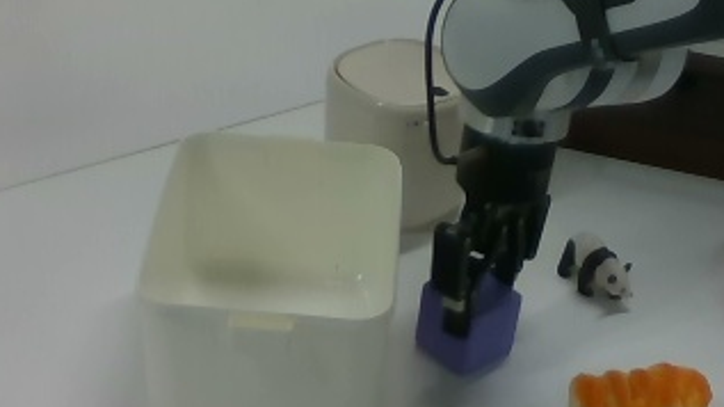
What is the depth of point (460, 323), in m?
1.108
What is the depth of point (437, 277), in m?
1.080
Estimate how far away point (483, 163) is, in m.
1.057
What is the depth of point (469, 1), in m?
0.897
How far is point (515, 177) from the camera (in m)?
1.055
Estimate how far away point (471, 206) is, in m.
1.073
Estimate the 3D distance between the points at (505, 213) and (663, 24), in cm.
33.1
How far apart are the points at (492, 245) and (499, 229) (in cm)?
1.4
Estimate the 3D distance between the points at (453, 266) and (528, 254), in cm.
12.1
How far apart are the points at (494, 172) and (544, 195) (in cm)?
5.0
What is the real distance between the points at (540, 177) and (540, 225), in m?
0.096
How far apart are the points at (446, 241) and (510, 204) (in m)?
0.057
